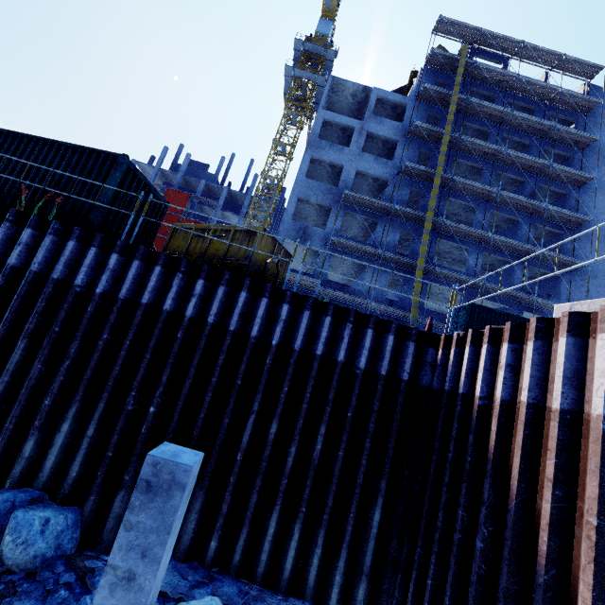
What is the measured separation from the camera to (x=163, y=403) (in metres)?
6.32

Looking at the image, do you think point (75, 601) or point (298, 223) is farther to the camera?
point (298, 223)

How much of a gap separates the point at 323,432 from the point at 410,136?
85.2 ft

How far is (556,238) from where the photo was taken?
84.1 feet

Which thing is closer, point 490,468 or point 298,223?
point 490,468

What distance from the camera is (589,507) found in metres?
3.02

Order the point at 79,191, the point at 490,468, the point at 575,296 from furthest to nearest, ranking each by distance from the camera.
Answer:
the point at 575,296 → the point at 79,191 → the point at 490,468

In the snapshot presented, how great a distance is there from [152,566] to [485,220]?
29.8 metres

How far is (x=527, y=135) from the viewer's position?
91.2ft

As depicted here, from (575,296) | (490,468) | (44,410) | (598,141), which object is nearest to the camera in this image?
(490,468)

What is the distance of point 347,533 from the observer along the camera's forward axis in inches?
237

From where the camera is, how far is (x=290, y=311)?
6.91 meters

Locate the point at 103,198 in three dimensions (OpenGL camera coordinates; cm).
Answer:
(-531, 279, -808)

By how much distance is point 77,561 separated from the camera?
5070 millimetres

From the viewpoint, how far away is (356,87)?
2789 cm

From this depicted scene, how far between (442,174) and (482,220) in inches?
192

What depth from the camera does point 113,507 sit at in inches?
229

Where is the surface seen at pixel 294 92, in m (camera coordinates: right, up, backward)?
(-1.05, 27.53, -39.59)

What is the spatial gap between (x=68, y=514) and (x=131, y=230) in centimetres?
732

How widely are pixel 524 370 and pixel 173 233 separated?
9.68 metres

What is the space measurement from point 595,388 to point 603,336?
59 centimetres

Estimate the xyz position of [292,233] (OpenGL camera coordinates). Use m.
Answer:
(-0.79, 5.47, -24.16)

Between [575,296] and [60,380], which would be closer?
[60,380]
